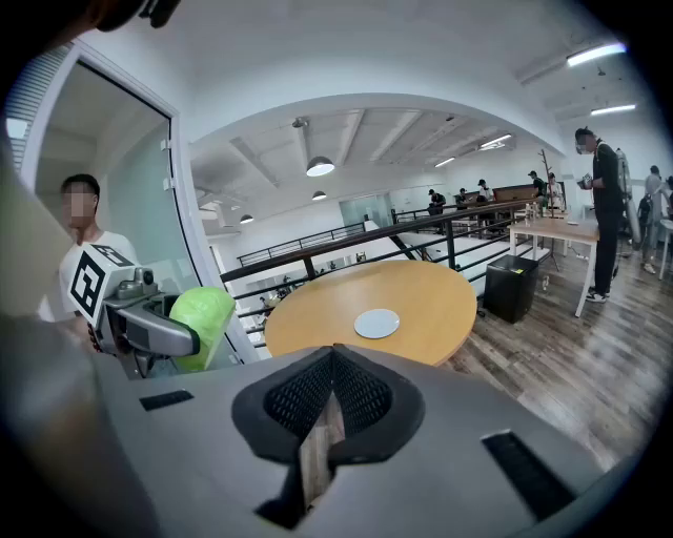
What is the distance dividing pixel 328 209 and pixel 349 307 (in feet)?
21.82

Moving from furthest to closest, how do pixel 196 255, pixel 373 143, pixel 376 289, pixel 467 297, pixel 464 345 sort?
pixel 373 143, pixel 464 345, pixel 196 255, pixel 376 289, pixel 467 297

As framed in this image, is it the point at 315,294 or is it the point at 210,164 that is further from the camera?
the point at 210,164

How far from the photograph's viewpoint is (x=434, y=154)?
5742 millimetres

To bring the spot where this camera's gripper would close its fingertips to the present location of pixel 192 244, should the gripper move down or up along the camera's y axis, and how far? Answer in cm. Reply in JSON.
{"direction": "up", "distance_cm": 20.4}

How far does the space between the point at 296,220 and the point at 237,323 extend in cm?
618.6

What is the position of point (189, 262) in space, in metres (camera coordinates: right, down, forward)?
(-1.022, -0.023, 0.880)

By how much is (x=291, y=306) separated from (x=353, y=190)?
6.83 metres

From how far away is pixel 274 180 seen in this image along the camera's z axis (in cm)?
564.8

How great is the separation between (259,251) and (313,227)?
108.89 inches

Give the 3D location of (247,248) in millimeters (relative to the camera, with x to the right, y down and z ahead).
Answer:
(-4112, -791, 6824)

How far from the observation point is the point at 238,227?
21.272 feet

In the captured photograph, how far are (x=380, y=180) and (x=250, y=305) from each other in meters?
7.54

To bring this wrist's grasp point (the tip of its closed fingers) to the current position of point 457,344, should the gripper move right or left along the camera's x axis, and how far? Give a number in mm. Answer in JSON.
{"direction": "right", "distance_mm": 336}

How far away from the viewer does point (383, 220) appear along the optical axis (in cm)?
716.5

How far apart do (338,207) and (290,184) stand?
228.6 centimetres

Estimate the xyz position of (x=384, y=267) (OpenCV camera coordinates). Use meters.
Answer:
(0.336, 0.014, 1.075)

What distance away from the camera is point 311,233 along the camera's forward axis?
697.2cm

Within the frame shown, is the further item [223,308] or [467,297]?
[467,297]

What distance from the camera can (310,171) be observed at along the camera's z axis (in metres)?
2.66

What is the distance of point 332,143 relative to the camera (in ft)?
14.93

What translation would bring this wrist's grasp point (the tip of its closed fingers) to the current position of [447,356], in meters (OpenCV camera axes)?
(0.292, 0.181, 0.218)

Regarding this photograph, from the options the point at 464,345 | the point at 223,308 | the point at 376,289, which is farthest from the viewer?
the point at 464,345

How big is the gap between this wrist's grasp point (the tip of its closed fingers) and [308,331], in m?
0.54

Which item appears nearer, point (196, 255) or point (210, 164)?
point (196, 255)

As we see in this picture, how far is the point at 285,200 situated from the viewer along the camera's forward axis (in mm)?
6397

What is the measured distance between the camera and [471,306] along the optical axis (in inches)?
17.67
